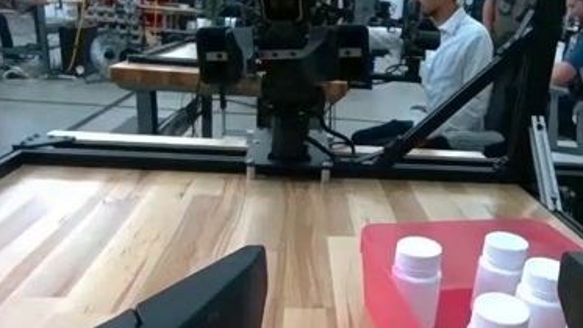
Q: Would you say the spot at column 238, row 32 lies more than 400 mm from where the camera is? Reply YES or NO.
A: YES
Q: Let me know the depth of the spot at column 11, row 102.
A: ~4599 mm
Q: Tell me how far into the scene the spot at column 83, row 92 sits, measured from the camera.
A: ~5095 mm
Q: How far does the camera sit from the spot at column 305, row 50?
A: ~575 mm
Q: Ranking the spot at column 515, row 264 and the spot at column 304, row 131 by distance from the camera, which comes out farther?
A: the spot at column 304, row 131
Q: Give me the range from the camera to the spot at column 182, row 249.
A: ~536 mm
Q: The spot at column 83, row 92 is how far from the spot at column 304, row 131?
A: ~4777 mm
